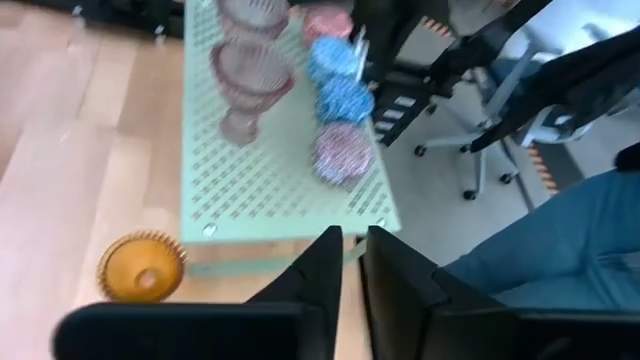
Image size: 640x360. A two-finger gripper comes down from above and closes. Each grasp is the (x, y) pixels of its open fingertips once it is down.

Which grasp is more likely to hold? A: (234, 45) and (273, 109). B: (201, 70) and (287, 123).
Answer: B

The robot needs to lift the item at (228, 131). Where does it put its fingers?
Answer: [[194, 76], [295, 106]]

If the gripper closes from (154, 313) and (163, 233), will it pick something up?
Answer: Yes

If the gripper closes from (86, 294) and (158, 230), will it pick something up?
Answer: Yes

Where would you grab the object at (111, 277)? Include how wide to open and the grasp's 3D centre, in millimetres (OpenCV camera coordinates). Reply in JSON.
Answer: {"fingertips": [[90, 294], [191, 253]], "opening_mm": 89, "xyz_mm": [-171, 85, 308]}

